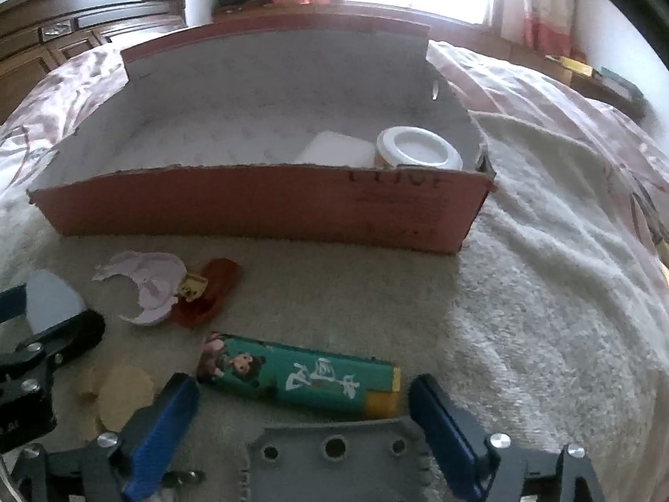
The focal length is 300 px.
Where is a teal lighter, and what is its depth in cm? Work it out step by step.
Pixel: (254, 368)
Edges: (295, 404), (305, 348)
Apparent span = √((305 − 295)² + (404 − 348)²) = 57 px
True span ≈ 2.1 cm
Distance from the camera = focal length × true span / apparent span = 300 × 2.1 / 57 = 11.1 cm
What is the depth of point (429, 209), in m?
0.119
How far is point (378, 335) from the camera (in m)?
0.123
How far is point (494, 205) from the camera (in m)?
0.161
